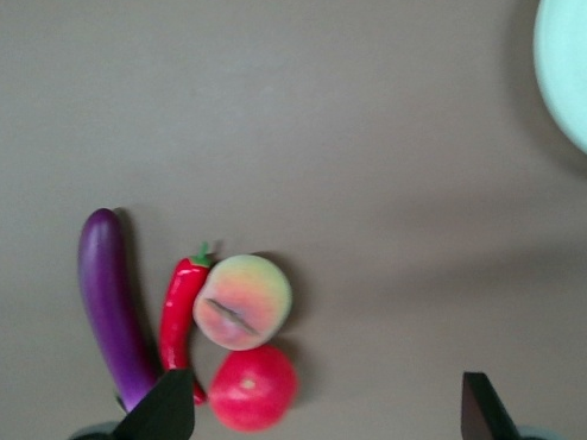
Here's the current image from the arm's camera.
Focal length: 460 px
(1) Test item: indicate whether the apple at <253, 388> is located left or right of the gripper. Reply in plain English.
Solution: The side of the gripper that the apple at <253, 388> is on is the left.
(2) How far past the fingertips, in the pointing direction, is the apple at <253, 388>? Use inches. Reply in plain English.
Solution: The apple at <253, 388> lies ahead of the gripper tips, along the gripper axis, by 8.6 inches.
